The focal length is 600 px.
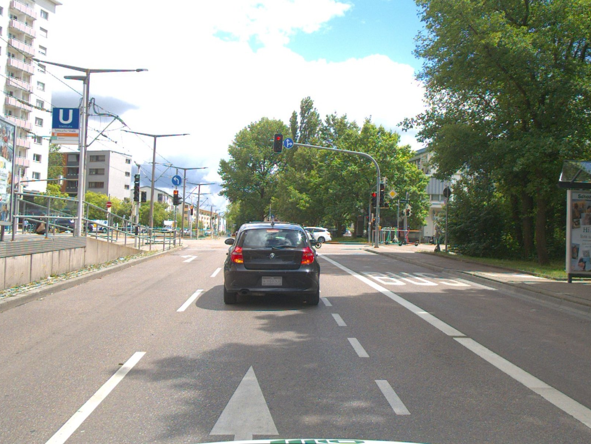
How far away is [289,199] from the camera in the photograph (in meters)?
74.0

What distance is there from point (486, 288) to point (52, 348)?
33.6 ft

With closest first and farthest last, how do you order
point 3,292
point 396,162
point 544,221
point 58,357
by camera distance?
point 58,357
point 3,292
point 544,221
point 396,162

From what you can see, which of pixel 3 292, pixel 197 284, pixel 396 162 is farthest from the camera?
pixel 396 162

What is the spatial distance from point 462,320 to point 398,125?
45.3ft

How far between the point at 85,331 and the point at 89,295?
3869 mm

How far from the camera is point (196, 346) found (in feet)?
23.0

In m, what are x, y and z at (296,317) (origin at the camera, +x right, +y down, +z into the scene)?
(0.01, 1.41, 9.27)

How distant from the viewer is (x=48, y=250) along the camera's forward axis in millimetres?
12737

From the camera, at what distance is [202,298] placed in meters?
11.4

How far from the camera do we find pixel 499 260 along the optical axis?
22.8 metres

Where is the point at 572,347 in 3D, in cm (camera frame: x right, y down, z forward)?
(342, 147, 742)

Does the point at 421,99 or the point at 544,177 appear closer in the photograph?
the point at 544,177

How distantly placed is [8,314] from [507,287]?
10.6 metres

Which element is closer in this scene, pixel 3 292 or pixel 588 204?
pixel 3 292

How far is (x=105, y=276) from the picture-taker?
50.1 feet

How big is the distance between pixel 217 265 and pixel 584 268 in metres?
11.0

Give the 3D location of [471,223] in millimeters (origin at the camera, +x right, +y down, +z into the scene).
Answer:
(7773, 46, 26555)

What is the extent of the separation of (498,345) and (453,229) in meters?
21.4

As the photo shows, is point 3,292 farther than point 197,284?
No

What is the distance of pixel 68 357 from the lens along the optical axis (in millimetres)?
6511

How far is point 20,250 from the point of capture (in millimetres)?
11375

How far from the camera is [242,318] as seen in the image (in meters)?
9.06
